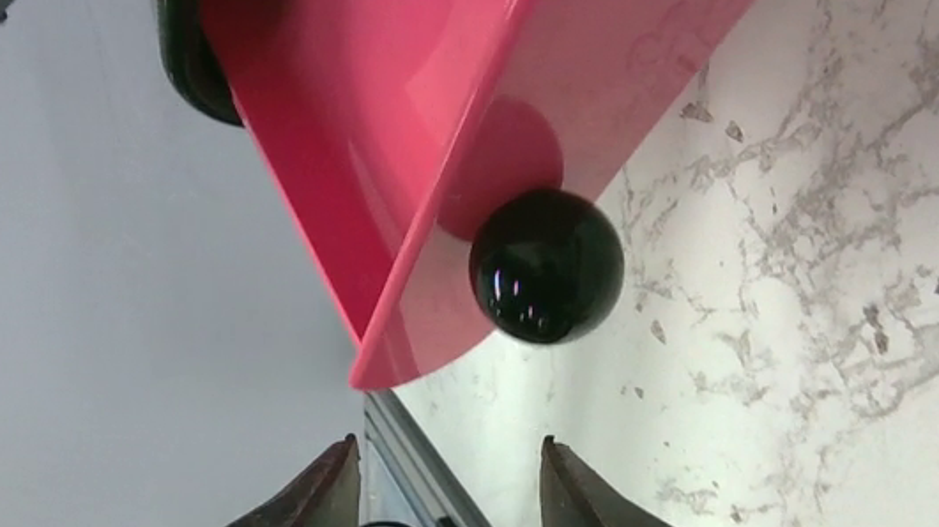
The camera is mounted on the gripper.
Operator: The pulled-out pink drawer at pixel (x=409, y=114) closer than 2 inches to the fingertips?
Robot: no
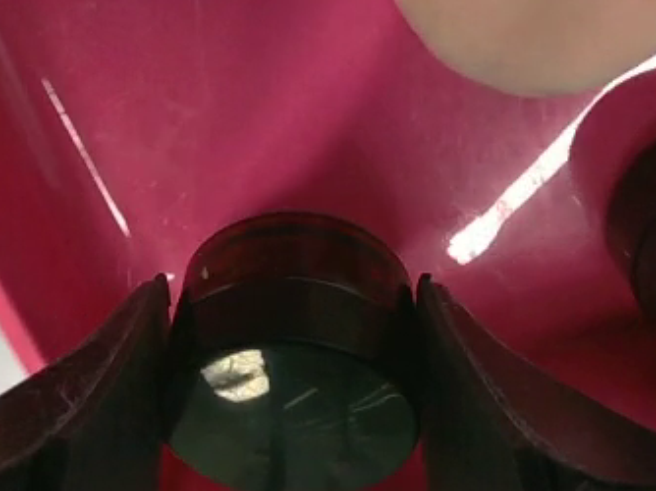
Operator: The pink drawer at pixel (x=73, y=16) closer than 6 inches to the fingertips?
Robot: yes
